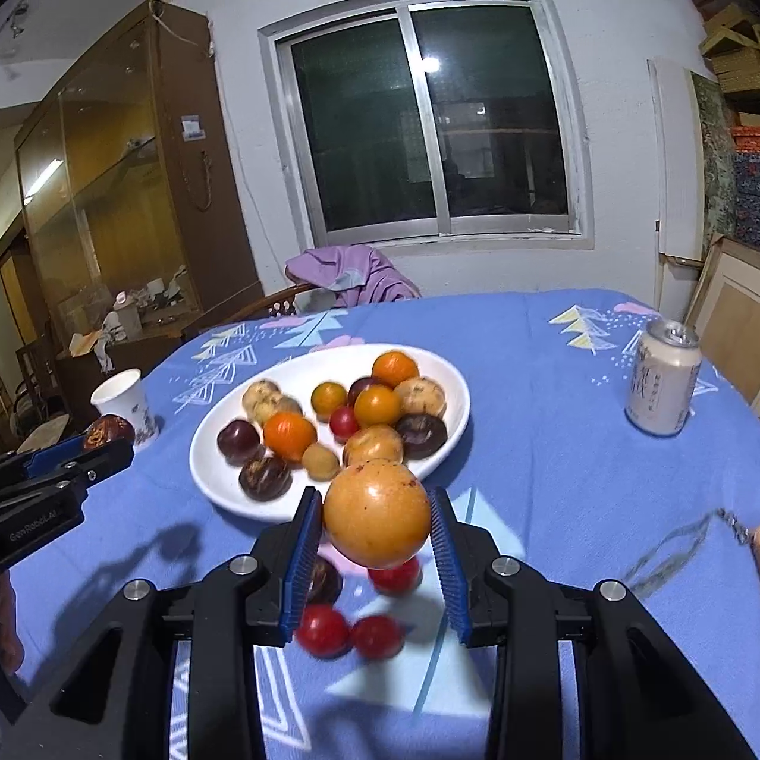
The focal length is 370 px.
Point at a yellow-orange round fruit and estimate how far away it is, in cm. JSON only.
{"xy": [375, 512], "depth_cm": 10.8}
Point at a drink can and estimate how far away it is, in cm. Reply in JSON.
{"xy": [669, 354], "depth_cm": 22.2}
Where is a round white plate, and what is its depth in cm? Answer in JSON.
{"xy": [342, 365], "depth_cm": 42.0}
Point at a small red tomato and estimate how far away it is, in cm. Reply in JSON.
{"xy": [322, 633], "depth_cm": 16.0}
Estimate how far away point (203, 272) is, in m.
1.160
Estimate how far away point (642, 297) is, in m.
1.145
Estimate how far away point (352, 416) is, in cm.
31.1
